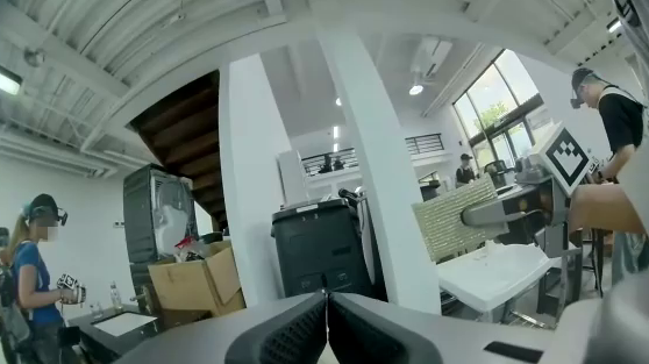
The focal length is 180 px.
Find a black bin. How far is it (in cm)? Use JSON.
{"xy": [320, 251], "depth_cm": 110.3}
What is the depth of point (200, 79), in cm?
141.0
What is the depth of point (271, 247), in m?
1.45
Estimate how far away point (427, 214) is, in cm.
24.4
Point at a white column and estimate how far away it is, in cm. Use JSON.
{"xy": [379, 182], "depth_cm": 80.2}
